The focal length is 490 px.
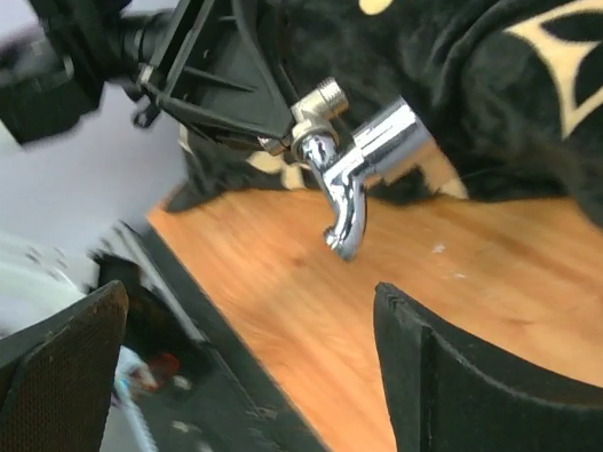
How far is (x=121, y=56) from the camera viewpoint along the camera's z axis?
0.334 m

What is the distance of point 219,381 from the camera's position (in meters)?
0.568

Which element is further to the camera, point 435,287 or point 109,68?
point 435,287

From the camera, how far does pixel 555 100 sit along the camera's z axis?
40.6cm

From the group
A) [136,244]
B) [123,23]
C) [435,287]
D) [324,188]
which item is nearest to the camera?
[324,188]

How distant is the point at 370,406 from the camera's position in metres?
0.469

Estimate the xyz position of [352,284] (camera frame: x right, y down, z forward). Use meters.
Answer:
(0.057, 0.066, 0.559)

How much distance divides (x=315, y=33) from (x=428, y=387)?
51.2cm

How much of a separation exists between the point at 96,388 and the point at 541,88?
41.2cm

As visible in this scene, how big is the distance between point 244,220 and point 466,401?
64.9 cm

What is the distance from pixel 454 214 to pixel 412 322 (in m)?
0.464

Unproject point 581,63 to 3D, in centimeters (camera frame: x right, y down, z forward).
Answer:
(21.7, -12.6, 39.3)

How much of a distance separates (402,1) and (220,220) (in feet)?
1.304

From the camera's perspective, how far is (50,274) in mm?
501

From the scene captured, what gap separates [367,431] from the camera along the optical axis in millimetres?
455

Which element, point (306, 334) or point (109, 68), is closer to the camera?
point (109, 68)

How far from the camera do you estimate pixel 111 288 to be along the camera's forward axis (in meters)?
0.136

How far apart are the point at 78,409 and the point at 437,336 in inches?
3.13

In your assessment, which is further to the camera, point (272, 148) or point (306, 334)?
point (306, 334)

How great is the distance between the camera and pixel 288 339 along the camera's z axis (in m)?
0.557

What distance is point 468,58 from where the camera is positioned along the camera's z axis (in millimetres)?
453

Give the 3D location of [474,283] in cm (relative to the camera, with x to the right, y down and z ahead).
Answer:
(16.9, 5.6, 49.3)

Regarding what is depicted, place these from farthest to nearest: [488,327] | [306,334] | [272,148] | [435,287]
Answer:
[306,334]
[435,287]
[488,327]
[272,148]
